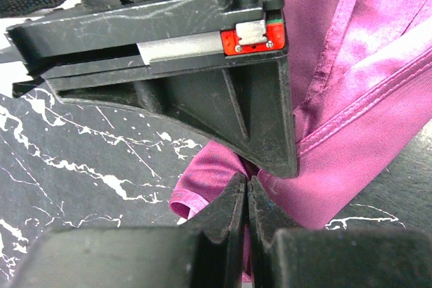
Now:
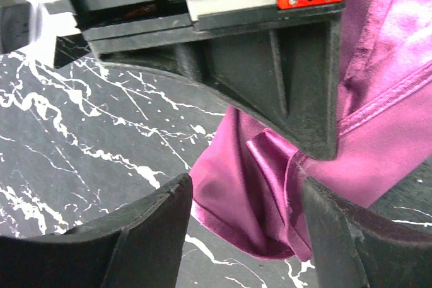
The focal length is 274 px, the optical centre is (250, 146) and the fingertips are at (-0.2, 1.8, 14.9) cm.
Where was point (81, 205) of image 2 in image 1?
[43, 219]
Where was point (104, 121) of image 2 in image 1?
[68, 130]
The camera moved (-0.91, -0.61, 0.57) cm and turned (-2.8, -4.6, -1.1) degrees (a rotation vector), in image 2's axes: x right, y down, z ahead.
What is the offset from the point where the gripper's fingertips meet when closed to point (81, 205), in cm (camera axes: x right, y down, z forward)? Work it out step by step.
Match in image 1: (43, 219)
Lens distortion: small
Without the rotation = (43, 219) rotated by (2.8, 4.6, 1.1) degrees = (77, 198)
Disparity in y = 198 − 205 = -7 px, too small to triangulate
Estimated depth ≈ 28.0 cm
Right of the camera ≈ -17.5 cm
Down from the camera ≈ 6.0 cm
Offset = (right, down, depth) − fingertips = (-17.5, 6.0, 28.0) − (-0.2, 1.8, 14.9) = (-17.3, 4.2, 13.1) cm
Between the fingers? no
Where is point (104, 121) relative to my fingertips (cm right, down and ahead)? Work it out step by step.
Match in image 1: (68, 130)
Lens distortion: small
Without the rotation = (68, 130) rotated by (2.8, 4.6, 1.1) degrees = (98, 114)
Disparity in y = 114 − 121 = -7 px, too small to triangulate
Estimated depth ≈ 24.4 cm
Right of the camera ≈ -13.2 cm
Down from the camera ≈ -2.3 cm
Offset = (right, down, depth) − fingertips = (-13.2, -2.3, 24.4) − (-0.2, 1.8, 14.9) = (-13.0, -4.1, 9.5) cm
Between the fingers? no
